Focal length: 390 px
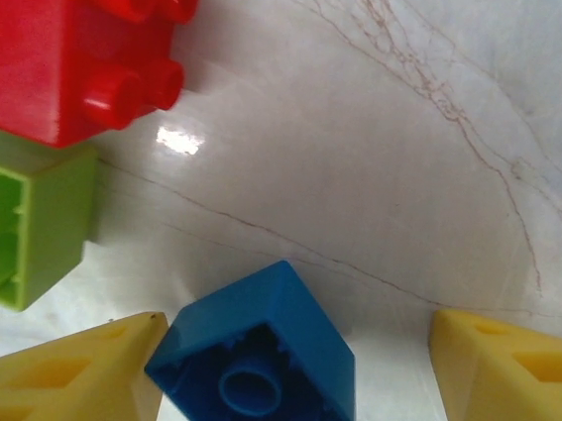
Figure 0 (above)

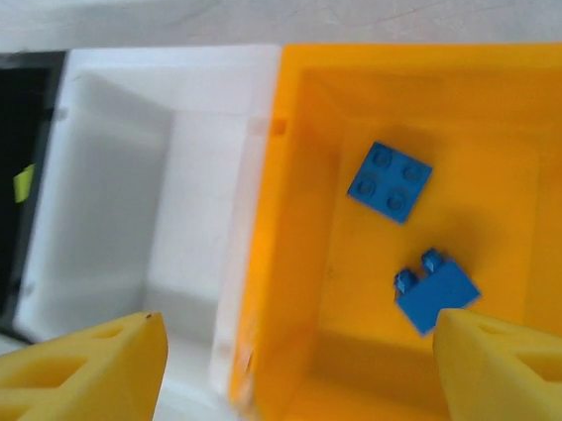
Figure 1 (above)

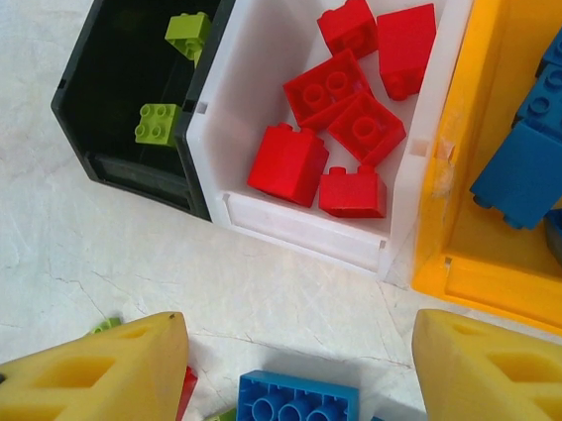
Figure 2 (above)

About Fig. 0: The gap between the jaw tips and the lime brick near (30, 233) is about 0.06 meters.
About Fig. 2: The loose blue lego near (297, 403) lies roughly 0.14 meters from the fingertips.
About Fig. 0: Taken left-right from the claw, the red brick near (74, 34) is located 0.03 meters left.
